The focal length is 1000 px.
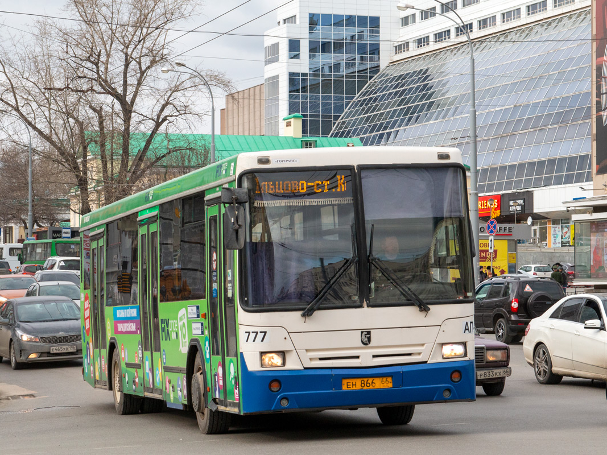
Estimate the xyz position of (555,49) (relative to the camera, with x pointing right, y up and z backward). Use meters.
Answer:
(17.50, 12.34, -69.23)

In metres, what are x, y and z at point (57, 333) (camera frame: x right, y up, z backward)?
(-5.28, -2.27, -21.53)

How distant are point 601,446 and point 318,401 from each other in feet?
8.48

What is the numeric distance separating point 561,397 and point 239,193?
7.39 metres

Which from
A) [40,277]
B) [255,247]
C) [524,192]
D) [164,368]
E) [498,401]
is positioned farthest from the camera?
[524,192]

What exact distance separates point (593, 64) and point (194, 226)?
30626 mm

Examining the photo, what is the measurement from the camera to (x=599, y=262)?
36.9 metres

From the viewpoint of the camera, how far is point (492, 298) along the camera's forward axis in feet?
84.0

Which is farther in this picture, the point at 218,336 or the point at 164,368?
the point at 164,368

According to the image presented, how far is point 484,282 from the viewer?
2651cm

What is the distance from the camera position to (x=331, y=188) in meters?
9.36

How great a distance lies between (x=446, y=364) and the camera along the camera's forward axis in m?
9.32

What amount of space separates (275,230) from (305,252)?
13.4 inches

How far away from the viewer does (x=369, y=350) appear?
9.14m

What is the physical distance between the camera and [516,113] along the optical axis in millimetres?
66145

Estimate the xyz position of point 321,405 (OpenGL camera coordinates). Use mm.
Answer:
(159, -1608, -9014)

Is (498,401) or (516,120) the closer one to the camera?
(498,401)

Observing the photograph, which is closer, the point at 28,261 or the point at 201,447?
the point at 201,447

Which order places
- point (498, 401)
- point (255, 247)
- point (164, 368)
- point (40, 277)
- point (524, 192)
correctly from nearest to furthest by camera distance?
point (255, 247) → point (164, 368) → point (498, 401) → point (40, 277) → point (524, 192)

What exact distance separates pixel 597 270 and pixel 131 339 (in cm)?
2724

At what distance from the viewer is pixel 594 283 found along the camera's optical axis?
3668cm

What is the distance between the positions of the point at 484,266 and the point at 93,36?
20556mm

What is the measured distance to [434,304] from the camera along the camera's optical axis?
30.5ft
